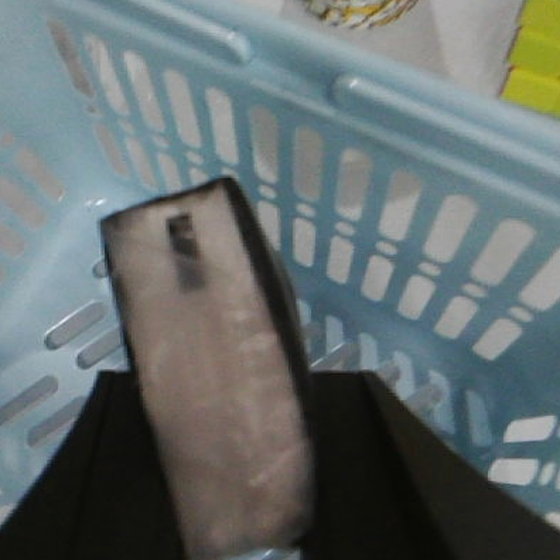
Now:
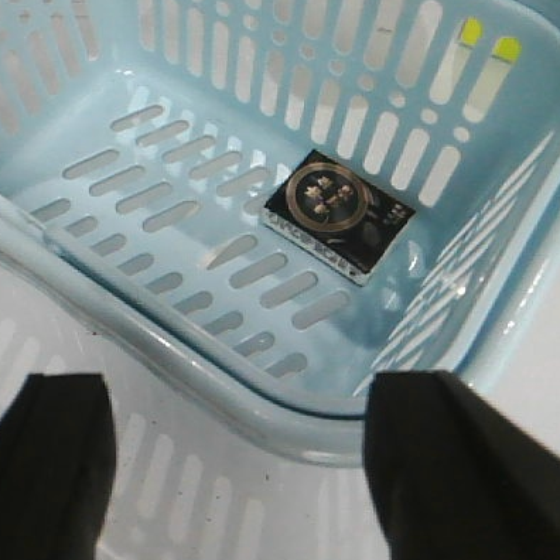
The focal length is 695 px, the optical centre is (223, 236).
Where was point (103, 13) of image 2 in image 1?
[59, 153]
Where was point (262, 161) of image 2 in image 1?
hidden
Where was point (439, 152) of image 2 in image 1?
[492, 320]
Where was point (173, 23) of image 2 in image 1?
[142, 159]
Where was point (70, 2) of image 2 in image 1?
[12, 161]
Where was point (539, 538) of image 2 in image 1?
on the gripper
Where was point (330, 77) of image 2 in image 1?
[339, 234]
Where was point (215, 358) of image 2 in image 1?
out of view
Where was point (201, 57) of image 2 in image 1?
hidden
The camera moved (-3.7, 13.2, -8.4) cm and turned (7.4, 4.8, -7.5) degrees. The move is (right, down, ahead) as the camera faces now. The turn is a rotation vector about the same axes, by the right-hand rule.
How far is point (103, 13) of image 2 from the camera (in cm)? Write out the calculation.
Match in image 1: (59, 153)
Lens distortion: small
Corrected for the turn = (59, 153) rotated by (-7.4, -4.8, 7.5) degrees = (5, 217)
Disparity in y = 217 − 13 = 204 px
Pixels from centre = 217 − 236 = -19 px
Depth = (focal length × move down − pixels from centre × move ahead) / disparity = (695 × 13.2 − (-19) × (-8.4)) / 204 = (9174 − 159.6) / 204 = 9014.4 / 204 = 44.2 cm
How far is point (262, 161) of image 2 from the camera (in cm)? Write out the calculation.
Match in image 1: hidden, so can't triangulate
Depth ≈ 45.2 cm
